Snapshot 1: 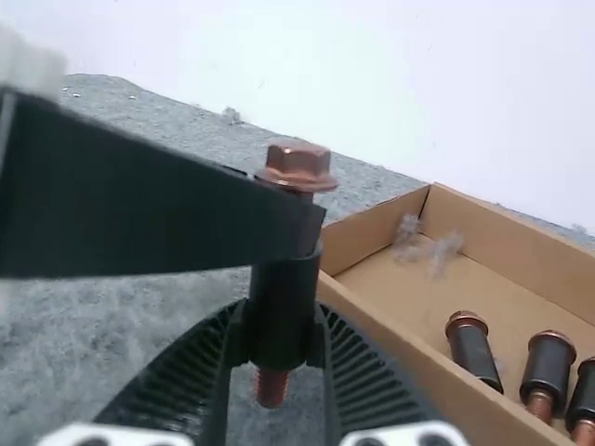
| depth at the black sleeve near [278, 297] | 114 mm. |
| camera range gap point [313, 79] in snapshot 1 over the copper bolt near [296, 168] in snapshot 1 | 354 mm. |
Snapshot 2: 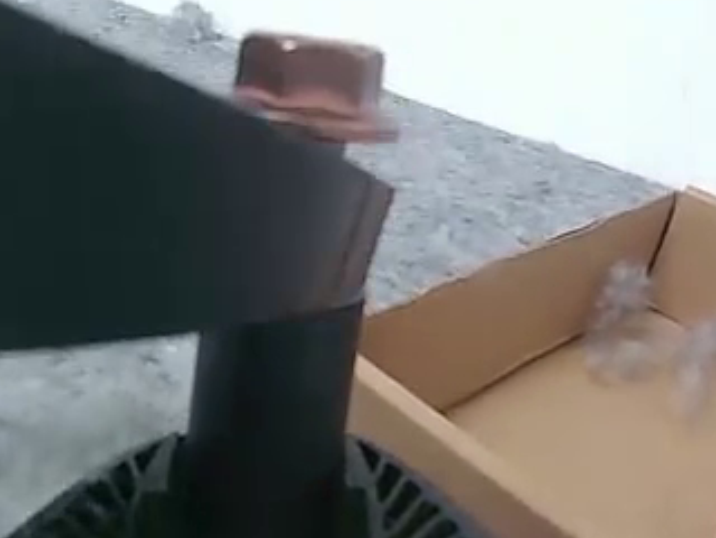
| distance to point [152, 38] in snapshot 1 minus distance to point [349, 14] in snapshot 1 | 140 mm. |
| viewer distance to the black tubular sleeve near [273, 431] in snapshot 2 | 117 mm. |
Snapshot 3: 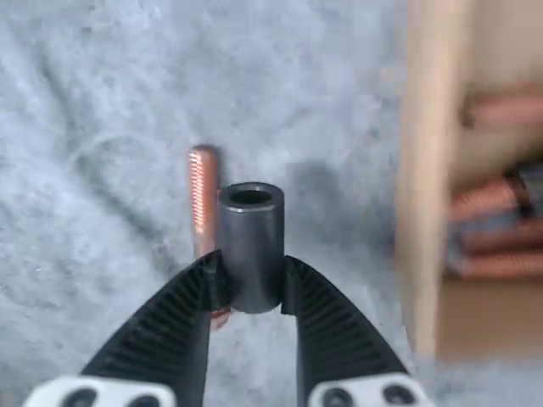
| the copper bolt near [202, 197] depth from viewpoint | 141 mm. |
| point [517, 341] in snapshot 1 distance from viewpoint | 242 mm. |
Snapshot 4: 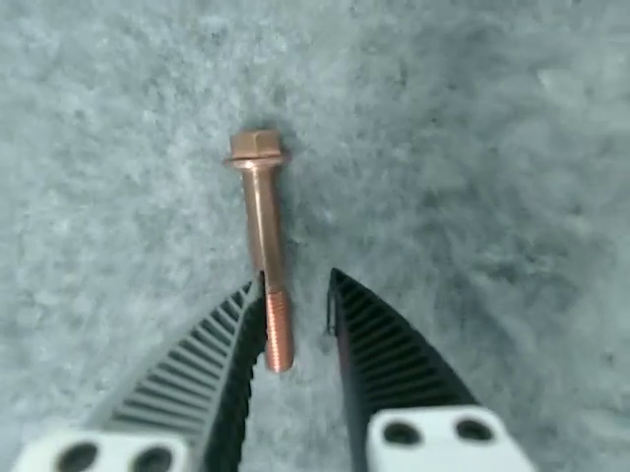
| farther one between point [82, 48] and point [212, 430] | Point [82, 48]. |
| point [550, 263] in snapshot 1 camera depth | 273 mm. |
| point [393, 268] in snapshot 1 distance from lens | 288 mm. |
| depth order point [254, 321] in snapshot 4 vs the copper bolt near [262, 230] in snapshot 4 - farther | The copper bolt near [262, 230] in snapshot 4. |
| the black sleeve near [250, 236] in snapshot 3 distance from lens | 104 mm. |
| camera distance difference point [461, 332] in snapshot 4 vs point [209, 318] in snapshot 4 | 41 mm. |
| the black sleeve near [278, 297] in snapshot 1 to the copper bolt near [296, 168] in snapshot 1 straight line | 36 mm. |
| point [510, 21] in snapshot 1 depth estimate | 350 mm. |
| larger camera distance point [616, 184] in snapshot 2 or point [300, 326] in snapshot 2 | Point [616, 184] in snapshot 2. |
